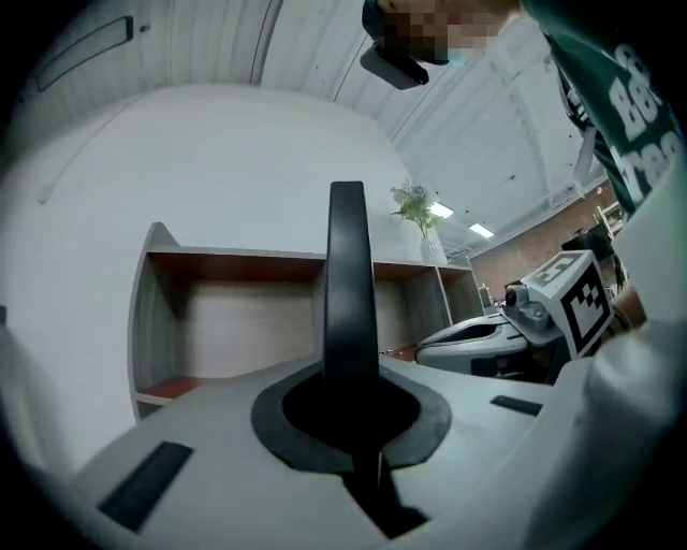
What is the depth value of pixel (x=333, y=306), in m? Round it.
Maybe 0.08 m.
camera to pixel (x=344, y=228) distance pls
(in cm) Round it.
Roughly 10 cm from the viewpoint.
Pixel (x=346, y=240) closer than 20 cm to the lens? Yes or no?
Yes
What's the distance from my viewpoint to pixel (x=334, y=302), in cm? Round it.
It's 8 cm away.
